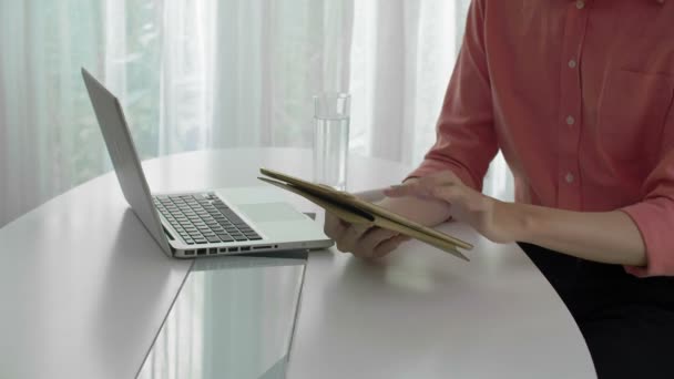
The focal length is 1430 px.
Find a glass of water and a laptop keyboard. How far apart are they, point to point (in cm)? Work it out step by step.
Glass of water: pixel (332, 139), depth ≈ 210.3 cm
Laptop keyboard: pixel (203, 219), depth ≈ 192.0 cm
Difference in the image plane ≈ 20.6 cm
Depth difference = 210.3 - 192.0 = 18.3 cm
Straight-line distance = √(difference in the image plane² + depth difference²) = √(20.6² + 18.3²) = 27.6 cm
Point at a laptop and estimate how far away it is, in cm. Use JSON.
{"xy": [204, 206], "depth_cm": 198.8}
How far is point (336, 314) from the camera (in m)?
1.629
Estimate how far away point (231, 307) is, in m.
1.648
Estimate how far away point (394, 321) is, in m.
1.614
